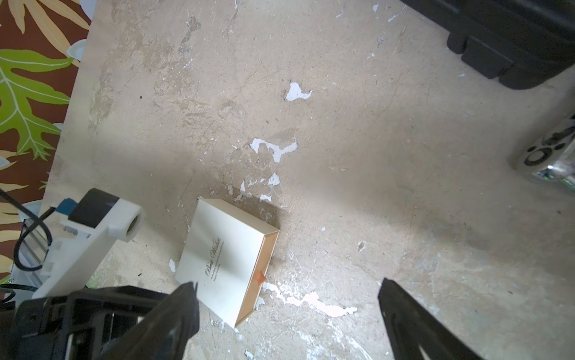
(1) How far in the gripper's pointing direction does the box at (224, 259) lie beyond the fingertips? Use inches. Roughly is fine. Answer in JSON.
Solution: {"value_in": 4}
